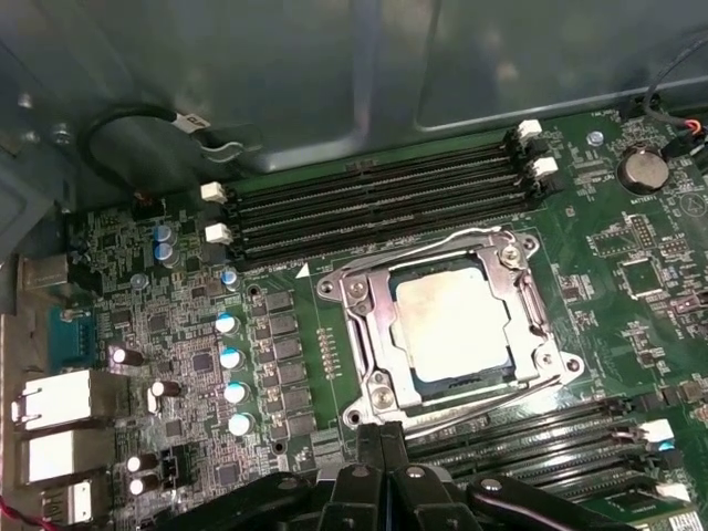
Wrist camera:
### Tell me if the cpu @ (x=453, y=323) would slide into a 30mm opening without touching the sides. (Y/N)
N

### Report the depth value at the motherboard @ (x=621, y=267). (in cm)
Around 20.0cm

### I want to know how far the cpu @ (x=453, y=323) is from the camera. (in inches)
Around 7.3in

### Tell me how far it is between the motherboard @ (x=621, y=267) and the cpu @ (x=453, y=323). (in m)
Around 0.086m

